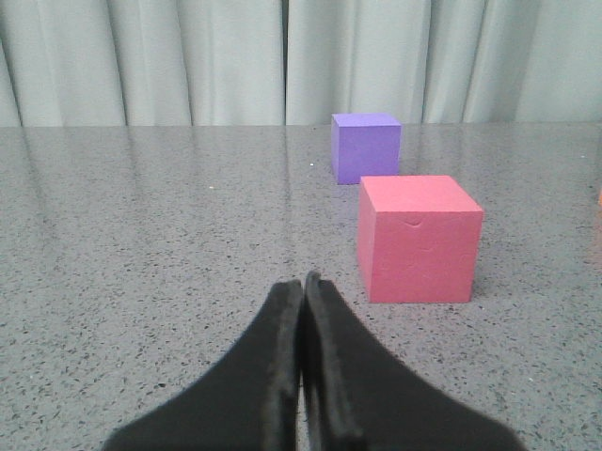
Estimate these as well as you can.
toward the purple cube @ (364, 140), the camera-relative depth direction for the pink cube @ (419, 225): farther
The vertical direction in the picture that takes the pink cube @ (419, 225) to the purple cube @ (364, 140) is up.
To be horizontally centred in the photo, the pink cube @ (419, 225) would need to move left.
